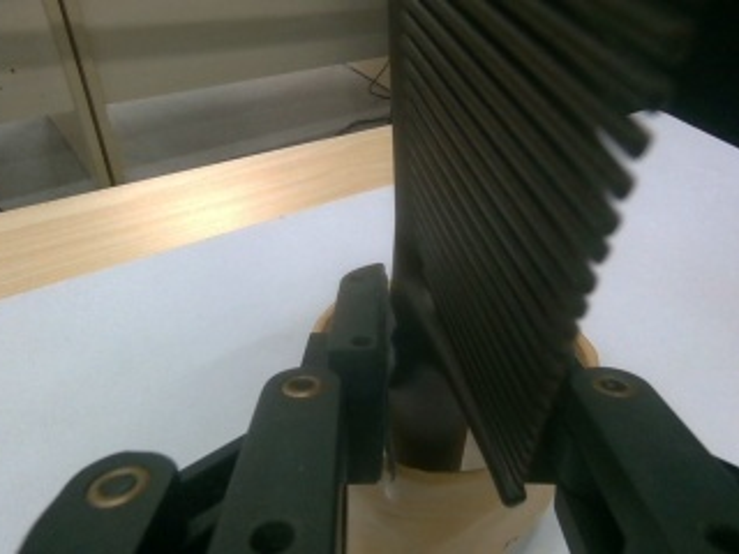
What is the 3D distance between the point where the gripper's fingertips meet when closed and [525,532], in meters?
0.09

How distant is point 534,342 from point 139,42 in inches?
54.36

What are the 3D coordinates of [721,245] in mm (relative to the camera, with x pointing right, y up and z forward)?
(229, 20, 317)

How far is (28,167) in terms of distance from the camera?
1.40m

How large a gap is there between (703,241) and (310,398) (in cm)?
33.9

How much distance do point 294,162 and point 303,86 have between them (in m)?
1.66

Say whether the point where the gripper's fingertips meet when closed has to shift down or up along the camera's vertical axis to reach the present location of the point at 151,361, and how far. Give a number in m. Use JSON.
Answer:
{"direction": "down", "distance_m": 0.027}

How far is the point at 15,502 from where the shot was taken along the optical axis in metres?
0.16

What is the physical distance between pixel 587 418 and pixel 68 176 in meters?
1.60

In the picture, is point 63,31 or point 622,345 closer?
point 622,345

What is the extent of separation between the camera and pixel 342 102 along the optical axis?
1.83 metres

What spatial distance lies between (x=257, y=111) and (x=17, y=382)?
1645mm

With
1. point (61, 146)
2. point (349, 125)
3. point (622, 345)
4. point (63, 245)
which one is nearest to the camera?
point (622, 345)

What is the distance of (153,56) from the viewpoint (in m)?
1.23

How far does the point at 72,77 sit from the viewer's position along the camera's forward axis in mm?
1138

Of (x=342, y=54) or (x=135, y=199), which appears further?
(x=342, y=54)

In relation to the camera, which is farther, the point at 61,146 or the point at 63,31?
the point at 61,146

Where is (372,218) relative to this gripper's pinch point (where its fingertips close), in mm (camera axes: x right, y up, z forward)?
(-10, 42, 183)

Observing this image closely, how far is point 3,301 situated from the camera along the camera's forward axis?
0.23 meters

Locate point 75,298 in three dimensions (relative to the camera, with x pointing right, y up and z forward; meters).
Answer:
(-0.133, -0.010, 0.229)

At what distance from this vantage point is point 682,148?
41.7 centimetres

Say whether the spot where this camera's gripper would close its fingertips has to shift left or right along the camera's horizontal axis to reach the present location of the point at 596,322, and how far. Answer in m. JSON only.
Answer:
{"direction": "right", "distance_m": 0.104}

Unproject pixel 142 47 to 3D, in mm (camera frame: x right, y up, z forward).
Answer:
(-539, 546, 1197)

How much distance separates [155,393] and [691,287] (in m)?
0.28

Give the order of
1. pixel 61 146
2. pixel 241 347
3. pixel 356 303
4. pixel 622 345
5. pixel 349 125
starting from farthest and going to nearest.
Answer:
pixel 349 125, pixel 61 146, pixel 622 345, pixel 241 347, pixel 356 303

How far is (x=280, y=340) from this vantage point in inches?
8.81

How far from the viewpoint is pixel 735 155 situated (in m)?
0.42
